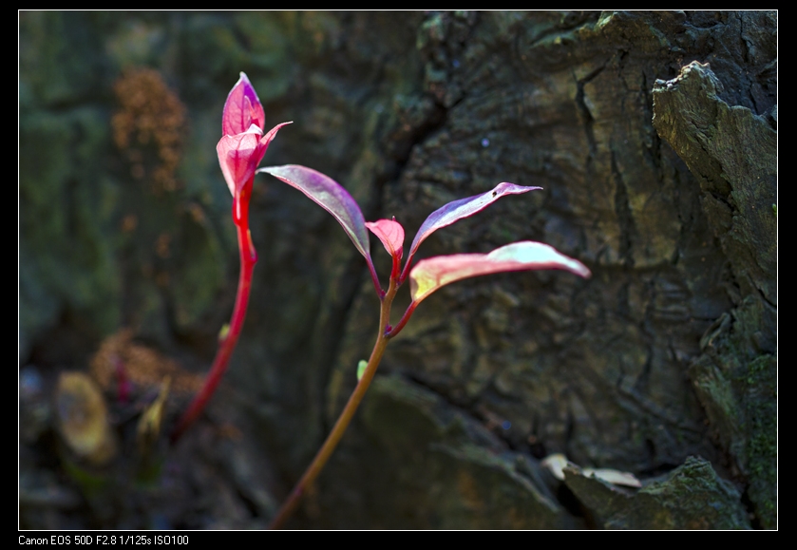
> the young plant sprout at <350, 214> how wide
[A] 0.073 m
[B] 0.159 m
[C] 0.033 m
A
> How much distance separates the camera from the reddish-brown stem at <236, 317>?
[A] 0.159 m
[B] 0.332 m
A
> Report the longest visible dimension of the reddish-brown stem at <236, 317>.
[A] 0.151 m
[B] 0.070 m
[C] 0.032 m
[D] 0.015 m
B
